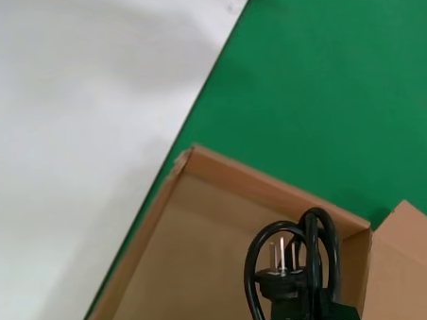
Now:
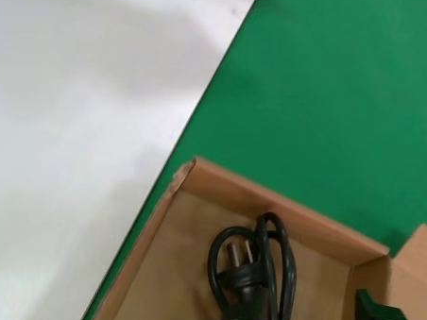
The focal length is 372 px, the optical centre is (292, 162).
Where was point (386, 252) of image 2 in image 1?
[368, 226]
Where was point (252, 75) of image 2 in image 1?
[247, 68]
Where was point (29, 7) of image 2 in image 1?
[46, 15]
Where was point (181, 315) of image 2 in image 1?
[186, 281]
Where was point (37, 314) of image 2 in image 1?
[66, 278]
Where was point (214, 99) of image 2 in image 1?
[213, 91]
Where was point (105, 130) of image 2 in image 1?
[116, 123]
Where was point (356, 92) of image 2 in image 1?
[347, 80]
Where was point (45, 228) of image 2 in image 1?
[69, 208]
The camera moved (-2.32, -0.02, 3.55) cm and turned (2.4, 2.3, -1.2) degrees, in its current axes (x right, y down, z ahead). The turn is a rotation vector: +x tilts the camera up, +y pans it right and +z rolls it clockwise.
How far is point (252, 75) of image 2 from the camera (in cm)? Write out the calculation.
In image 1: (247, 68)
Lens distortion: small
With the camera's turn undone = (247, 68) rotated by (-2.4, -2.3, 1.2) degrees = (234, 83)
Parallax in x = 234 - 252 = -18 px
Pixels from centre = 234 - 292 = -58 px
Depth = (focal length * move right - pixels from centre * move ahead) / parallax = (372 * (-2.32) - (-58) * 3.55) / (-18) = (-863.04 - (-205.9)) / (-18) = -657.14 / (-18) = 36.5 cm
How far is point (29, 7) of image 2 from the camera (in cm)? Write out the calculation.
In image 1: (46, 15)
Lens distortion: too large to triangulate
Depth by eye: about 28.3 cm
